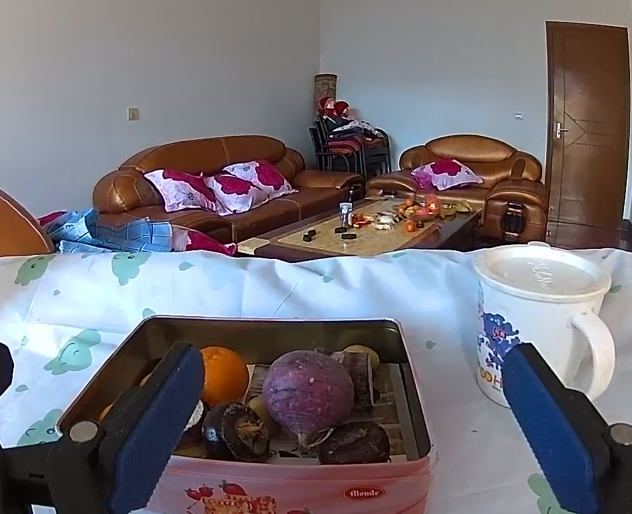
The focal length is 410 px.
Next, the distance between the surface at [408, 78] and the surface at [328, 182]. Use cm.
163
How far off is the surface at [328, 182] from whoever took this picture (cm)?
356
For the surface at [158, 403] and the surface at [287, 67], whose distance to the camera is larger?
surface at [287, 67]
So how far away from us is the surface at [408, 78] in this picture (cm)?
405
